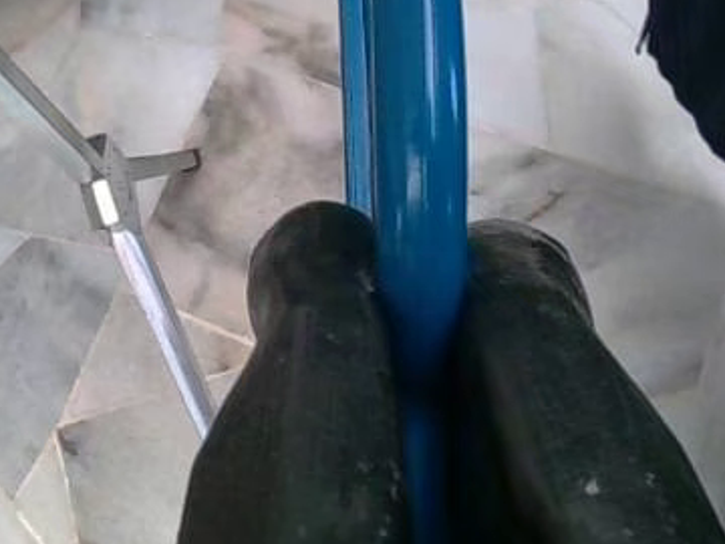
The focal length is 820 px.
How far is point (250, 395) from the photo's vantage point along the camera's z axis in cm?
6.5

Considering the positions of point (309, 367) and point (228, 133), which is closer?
point (309, 367)

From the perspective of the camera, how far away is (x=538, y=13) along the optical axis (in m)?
1.005

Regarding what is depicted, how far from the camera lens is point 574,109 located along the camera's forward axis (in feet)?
3.078

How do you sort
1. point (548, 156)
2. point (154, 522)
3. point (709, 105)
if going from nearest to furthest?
1. point (709, 105)
2. point (154, 522)
3. point (548, 156)

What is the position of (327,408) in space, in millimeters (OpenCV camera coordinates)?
(-3, 10, 62)

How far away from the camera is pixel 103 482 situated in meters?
0.809

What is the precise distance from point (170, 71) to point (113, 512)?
0.539m

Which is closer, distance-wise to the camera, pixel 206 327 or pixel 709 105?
pixel 709 105

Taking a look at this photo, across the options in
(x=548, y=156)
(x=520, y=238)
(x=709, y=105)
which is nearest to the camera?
(x=520, y=238)

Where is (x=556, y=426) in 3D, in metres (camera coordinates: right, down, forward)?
(0.014, 0.011, 0.062)

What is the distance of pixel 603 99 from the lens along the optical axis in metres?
0.940

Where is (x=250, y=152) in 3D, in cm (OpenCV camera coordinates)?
(-13.3, -14.2, 96.0)

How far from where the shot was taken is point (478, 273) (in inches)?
3.11

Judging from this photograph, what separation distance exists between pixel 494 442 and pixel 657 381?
0.787 m

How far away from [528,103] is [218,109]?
374mm

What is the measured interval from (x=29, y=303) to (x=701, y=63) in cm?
71.7

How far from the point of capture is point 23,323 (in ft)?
2.929

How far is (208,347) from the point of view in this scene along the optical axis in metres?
0.859

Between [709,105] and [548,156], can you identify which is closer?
[709,105]

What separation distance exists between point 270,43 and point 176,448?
0.518 metres

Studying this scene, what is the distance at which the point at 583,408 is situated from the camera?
63 mm
